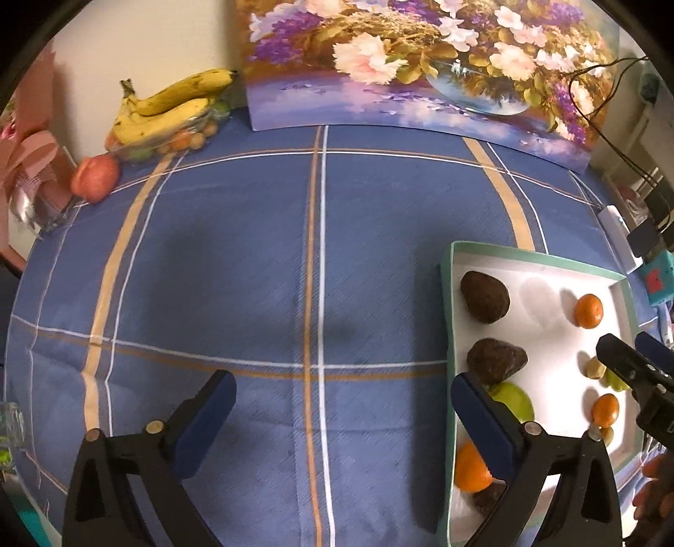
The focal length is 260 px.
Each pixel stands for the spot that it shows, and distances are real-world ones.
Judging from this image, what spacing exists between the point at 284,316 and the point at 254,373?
47mm

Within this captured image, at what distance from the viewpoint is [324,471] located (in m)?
0.146

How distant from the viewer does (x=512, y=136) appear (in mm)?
272

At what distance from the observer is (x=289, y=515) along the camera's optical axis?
0.427 feet

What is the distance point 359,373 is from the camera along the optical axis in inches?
6.81

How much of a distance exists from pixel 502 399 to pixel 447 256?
0.362ft

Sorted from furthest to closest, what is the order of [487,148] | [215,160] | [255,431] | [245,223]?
[487,148]
[215,160]
[245,223]
[255,431]

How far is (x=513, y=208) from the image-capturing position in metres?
0.228

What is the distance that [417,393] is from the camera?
0.548ft

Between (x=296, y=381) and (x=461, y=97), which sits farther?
(x=461, y=97)

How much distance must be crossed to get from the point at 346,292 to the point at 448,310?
0.251ft

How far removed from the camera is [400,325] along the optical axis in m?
0.186

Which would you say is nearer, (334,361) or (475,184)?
(334,361)

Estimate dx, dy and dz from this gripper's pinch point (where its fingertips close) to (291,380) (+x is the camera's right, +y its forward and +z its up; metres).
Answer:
(-0.034, 0.040, -0.024)

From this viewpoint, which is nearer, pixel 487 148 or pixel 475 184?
pixel 475 184

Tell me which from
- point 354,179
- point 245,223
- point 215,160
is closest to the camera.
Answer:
point 245,223

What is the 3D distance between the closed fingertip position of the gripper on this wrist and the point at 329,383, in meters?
0.048

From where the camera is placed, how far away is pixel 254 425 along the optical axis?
0.513 ft

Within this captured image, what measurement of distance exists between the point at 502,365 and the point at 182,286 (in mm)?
259

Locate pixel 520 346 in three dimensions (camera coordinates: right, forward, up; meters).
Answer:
(0.151, 0.176, -0.043)

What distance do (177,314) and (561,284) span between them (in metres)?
0.372

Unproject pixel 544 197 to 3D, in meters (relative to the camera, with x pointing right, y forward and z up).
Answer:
(0.270, 0.247, 0.131)

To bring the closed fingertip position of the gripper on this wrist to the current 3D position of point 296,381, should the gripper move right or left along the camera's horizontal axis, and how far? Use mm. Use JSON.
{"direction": "left", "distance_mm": 30}

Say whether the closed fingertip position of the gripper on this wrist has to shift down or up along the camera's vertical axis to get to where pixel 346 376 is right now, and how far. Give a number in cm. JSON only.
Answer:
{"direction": "down", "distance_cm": 2.1}

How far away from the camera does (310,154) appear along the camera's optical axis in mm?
256

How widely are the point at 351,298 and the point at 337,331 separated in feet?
0.092

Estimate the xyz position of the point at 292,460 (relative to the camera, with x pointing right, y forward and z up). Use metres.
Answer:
(-0.033, 0.148, -0.112)
